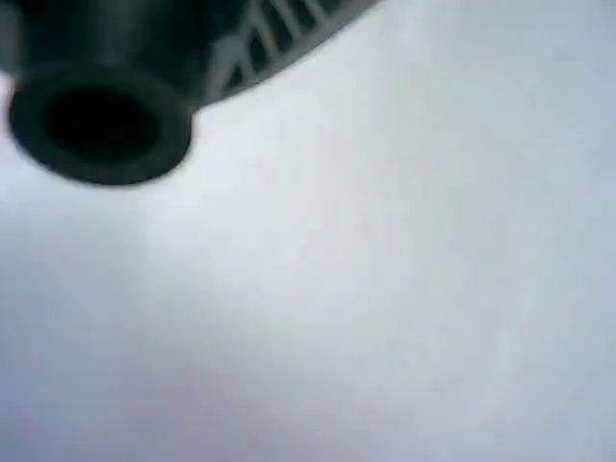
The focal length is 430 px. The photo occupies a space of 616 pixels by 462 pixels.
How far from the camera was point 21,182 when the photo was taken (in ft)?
0.494

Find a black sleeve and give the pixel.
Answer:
(96, 125)

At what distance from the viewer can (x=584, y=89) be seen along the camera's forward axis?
0.399 ft

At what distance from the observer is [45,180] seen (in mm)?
150

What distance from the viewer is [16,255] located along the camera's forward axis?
0.553ft
